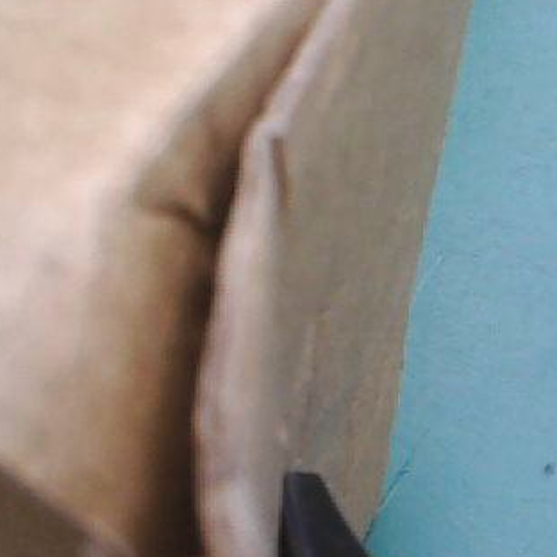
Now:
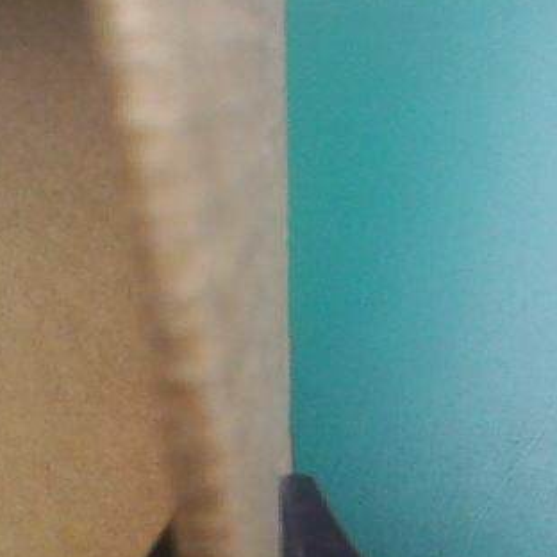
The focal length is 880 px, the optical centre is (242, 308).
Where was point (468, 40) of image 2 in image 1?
out of view
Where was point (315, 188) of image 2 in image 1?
out of view
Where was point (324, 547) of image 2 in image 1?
on the gripper
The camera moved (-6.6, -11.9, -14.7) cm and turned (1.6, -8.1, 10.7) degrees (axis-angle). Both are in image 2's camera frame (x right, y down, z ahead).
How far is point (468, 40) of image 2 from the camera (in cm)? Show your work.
In image 1: out of view, so can't triangulate
Depth ≈ 53.4 cm
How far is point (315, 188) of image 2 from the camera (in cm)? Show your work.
In image 1: out of view, so can't triangulate
Depth ≈ 52.8 cm
